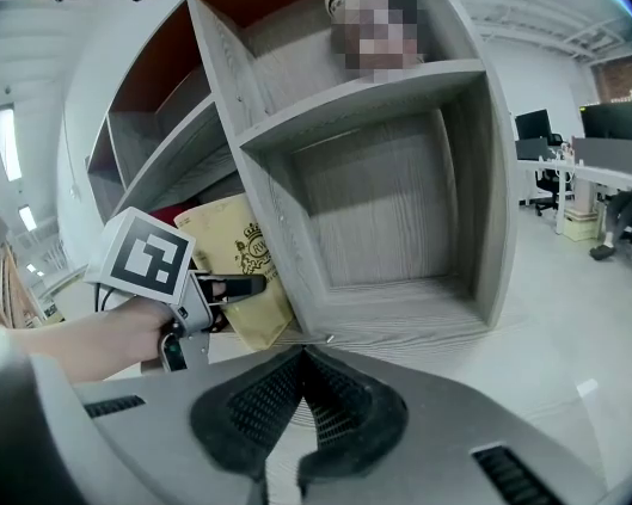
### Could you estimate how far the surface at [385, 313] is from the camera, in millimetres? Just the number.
256

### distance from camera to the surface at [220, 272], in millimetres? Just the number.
206

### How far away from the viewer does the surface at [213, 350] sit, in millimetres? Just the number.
274

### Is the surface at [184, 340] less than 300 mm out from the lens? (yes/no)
yes

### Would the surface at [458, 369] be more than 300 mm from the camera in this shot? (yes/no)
no

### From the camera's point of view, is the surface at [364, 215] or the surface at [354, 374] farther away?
surface at [364, 215]

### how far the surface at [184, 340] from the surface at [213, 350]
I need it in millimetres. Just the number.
180

